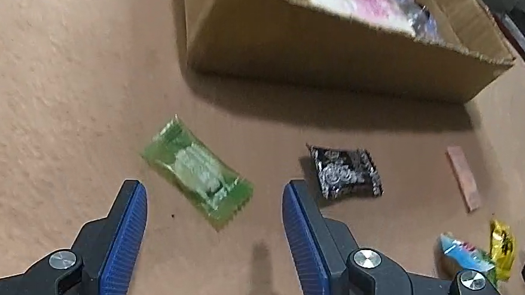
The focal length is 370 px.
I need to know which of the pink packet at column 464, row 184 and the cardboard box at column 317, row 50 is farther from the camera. The pink packet
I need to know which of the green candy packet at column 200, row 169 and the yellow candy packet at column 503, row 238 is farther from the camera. The yellow candy packet
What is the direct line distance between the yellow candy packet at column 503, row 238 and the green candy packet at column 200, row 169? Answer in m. About 0.218 m
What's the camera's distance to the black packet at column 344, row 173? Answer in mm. About 169 mm
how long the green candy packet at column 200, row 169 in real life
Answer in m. About 0.048 m
